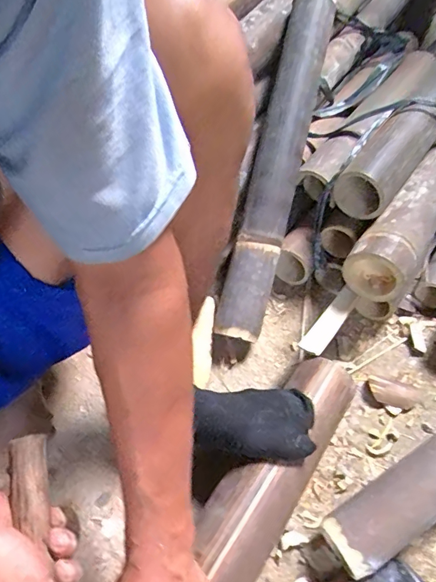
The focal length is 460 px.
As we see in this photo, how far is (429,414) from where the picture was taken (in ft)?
2.02

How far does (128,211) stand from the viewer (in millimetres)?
269

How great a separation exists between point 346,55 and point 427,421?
2.224ft

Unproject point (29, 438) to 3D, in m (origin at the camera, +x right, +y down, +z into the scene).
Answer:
(-0.153, 0.120, 0.364)

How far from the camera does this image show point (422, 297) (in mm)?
718

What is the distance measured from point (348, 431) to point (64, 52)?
55.4 centimetres

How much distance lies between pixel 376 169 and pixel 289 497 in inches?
18.27

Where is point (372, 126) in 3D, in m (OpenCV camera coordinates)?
(0.231, -0.246, 0.698)

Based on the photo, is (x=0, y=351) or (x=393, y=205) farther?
(x=393, y=205)

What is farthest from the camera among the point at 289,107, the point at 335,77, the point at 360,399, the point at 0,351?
the point at 335,77

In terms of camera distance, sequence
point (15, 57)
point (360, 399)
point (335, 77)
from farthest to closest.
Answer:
point (335, 77) > point (360, 399) > point (15, 57)

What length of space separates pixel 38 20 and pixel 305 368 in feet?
1.58

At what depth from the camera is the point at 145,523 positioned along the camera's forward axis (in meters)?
0.35

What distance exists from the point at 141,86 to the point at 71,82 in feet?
0.16

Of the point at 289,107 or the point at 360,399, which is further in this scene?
the point at 289,107

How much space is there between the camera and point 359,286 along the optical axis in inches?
25.66

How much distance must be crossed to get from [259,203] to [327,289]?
184mm

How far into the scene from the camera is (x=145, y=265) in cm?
30.3

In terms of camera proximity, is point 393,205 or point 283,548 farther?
point 393,205

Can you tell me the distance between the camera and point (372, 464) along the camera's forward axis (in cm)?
57.9

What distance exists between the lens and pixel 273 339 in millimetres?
698

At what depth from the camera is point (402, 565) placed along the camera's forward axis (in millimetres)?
503

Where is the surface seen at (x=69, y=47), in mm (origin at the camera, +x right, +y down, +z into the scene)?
(-64, -105, 197)
